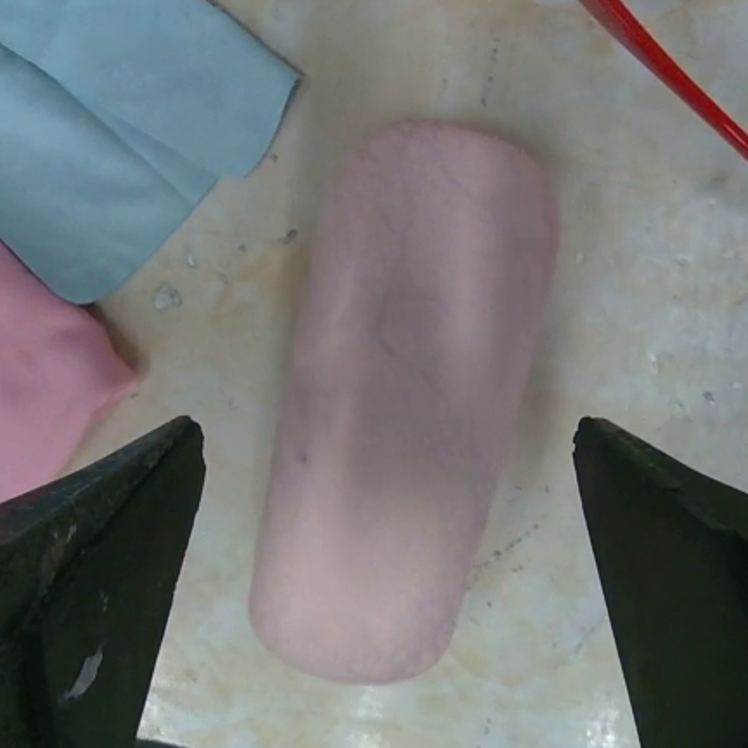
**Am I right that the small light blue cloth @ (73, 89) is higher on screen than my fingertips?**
yes

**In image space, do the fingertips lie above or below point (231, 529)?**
above

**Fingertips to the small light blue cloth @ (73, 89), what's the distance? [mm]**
140mm

